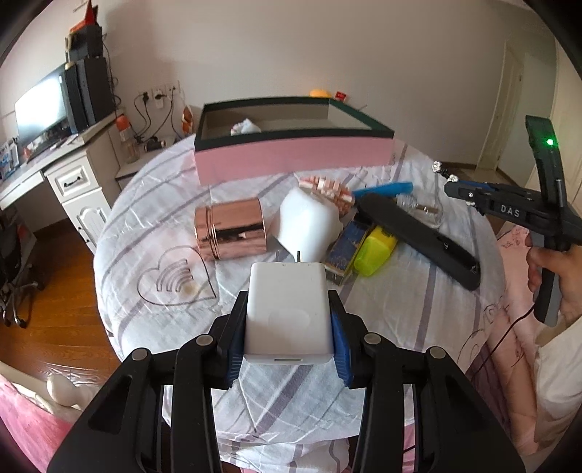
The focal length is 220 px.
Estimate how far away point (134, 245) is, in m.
0.18
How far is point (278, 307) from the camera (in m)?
0.10
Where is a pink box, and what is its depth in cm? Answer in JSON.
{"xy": [291, 160], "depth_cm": 27.0}
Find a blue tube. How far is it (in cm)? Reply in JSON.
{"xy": [386, 189], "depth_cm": 23.3}
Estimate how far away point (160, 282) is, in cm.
15.8
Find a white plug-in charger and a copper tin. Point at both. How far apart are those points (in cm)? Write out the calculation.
White plug-in charger: pixel (286, 320), depth ≈ 9.3 cm
Copper tin: pixel (231, 227), depth ≈ 15.7 cm
Offset in the image plane ≈ 5.8 cm
Depth offset = 15.7 - 9.3 = 6.4 cm
Straight-line distance = √(offset in the image plane² + depth offset²) = √(5.8² + 6.4²) = 8.6 cm
